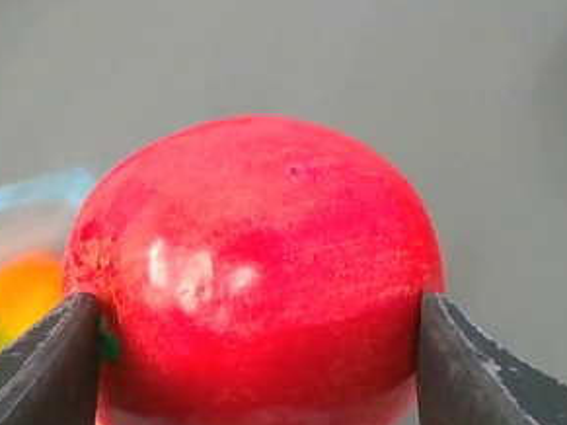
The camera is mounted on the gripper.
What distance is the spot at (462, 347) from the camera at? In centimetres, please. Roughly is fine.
Maybe 11 cm.

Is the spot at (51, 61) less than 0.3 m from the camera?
no

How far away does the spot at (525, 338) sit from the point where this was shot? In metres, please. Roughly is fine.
The camera is 0.37 m from the spot at (525, 338).

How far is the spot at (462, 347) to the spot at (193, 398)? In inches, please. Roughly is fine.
About 2 in.

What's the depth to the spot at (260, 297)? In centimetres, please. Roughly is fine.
That's 13 cm.

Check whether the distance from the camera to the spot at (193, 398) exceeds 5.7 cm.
yes

